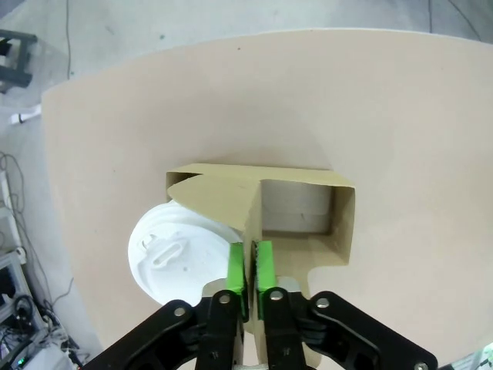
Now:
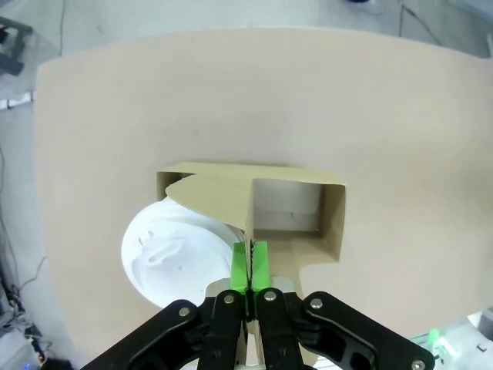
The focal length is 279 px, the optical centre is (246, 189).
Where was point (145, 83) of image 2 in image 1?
[189, 107]
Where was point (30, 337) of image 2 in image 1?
[67, 350]
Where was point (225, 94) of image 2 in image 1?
[295, 117]
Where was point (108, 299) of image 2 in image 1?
hidden
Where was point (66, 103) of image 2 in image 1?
[85, 137]
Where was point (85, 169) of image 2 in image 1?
[122, 219]
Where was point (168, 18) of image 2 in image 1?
[183, 11]
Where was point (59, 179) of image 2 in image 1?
[91, 231]
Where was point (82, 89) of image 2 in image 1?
[103, 118]
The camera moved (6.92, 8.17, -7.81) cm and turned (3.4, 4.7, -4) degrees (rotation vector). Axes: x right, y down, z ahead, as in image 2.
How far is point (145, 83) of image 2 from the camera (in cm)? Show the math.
In image 1: (189, 107)
Lens distortion: too large to triangulate
Depth by eye ≈ 40.3 cm
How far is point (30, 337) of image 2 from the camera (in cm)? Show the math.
In image 1: (67, 350)
Lens distortion: too large to triangulate
Depth by eye ≈ 148.3 cm
